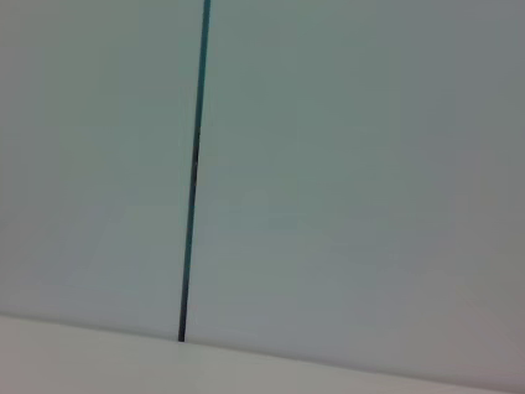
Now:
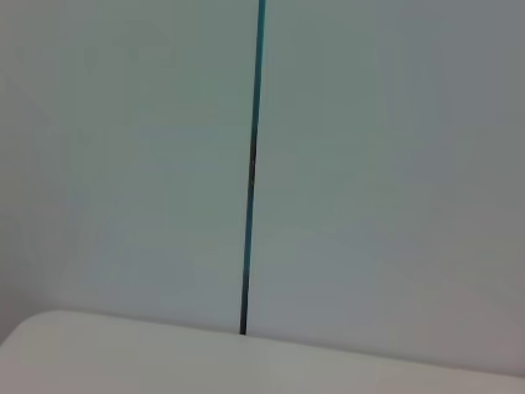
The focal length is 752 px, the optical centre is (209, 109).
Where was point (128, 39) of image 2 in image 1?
[72, 31]
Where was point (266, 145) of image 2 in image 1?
[210, 144]
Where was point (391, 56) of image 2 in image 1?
[336, 57]
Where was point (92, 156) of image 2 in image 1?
[30, 152]
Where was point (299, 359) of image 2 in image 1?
[237, 366]
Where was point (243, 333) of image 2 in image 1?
[181, 340]
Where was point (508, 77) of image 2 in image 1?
[449, 81]
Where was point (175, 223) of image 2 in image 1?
[114, 224]
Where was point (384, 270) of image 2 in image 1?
[325, 275]
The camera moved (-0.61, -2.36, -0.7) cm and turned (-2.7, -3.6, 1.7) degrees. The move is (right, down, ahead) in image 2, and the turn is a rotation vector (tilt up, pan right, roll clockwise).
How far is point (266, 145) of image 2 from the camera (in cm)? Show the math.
Same point in image 1: (210, 144)
Lens distortion: small
Without the rotation = (210, 144) rotated by (2.7, 3.6, -1.7) degrees = (258, 108)
Parallax in y = 108 - 145 = -37 px
Pixels from centre = 108 - 109 = -1 px
Depth = (focal length × move down - pixels from centre × move ahead) / parallax = (752 × (-2.36) - (-1) × (-0.7)) / (-37) = (-1774.72 - 0.7) / (-37) = -1775.42 / (-37) = 48.0 cm
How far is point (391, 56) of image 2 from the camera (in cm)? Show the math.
Same point in image 1: (336, 57)
Lens distortion: small
Without the rotation = (336, 57) rotated by (2.7, 3.6, -1.7) degrees = (384, 16)
Parallax in y = 16 - 56 = -40 px
Pixels from centre = 16 - 109 = -93 px
Depth = (focal length × move down - pixels from centre × move ahead) / parallax = (752 × (-2.36) - (-93) × (-0.7)) / (-40) = (-1774.72 - 65.1) / (-40) = -1839.82 / (-40) = 46.0 cm
